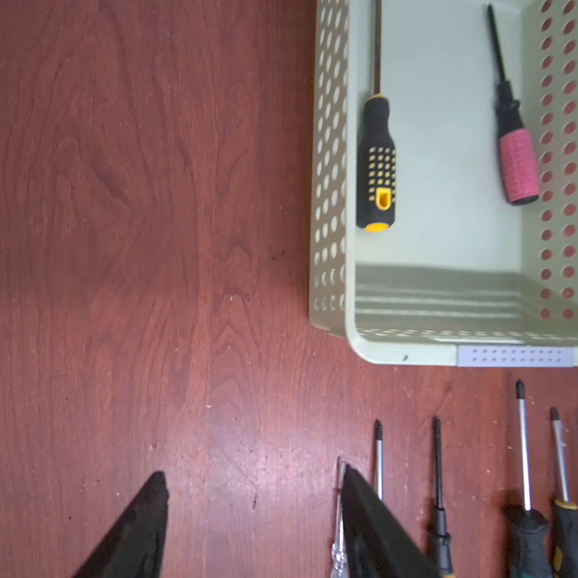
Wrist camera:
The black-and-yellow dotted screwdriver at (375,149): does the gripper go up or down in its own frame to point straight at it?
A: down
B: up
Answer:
B
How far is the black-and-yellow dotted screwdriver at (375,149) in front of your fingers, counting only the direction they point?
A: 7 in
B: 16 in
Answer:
A
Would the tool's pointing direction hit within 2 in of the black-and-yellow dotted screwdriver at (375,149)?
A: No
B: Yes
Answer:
A
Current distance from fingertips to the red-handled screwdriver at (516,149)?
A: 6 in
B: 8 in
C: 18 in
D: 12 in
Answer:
D
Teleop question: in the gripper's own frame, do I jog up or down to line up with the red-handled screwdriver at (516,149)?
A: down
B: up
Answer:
B
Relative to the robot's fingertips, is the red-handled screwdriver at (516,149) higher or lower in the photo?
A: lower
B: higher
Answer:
B
